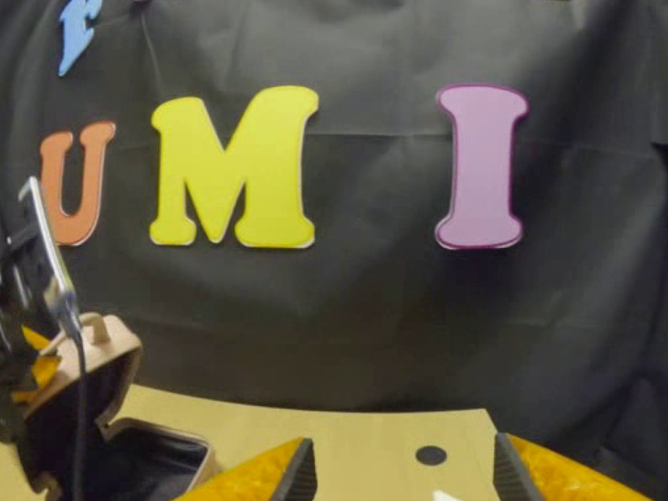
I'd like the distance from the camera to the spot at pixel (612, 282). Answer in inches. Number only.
30.1
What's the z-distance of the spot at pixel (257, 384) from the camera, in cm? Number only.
82.7
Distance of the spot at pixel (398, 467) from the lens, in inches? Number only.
24.9
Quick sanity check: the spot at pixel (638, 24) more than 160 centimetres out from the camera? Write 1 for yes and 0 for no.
0
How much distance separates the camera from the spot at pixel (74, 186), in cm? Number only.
82.2
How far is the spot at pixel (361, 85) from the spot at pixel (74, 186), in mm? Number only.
645
